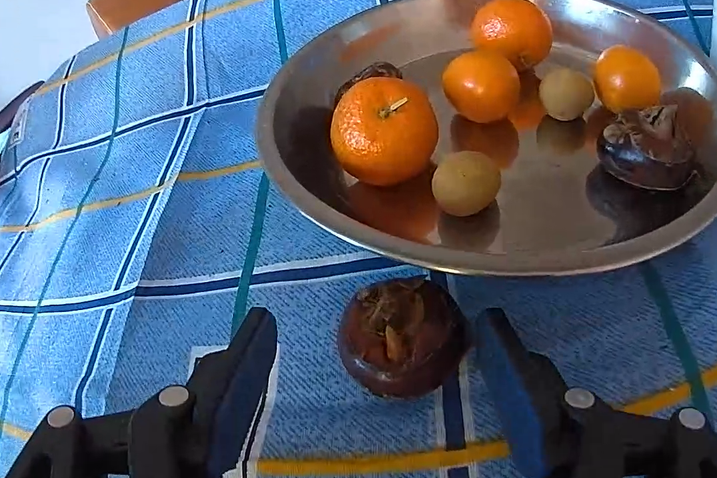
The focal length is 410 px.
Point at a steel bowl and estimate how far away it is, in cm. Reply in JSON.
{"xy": [559, 215], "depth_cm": 15.4}
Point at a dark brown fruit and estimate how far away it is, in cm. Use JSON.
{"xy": [403, 333], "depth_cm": 11.1}
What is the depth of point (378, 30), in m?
0.246
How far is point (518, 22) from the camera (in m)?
0.200
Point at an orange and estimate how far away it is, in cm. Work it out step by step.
Location: (385, 128)
Edges: (364, 80), (402, 181)
Size in the image = √((402 - 364)² + (181 - 80)²) = 108 px
True size ≈ 4.5 cm
Distance = focal length × true size / size in the image = 410 × 4.5 / 108 = 17.1 cm
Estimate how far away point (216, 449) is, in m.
0.064
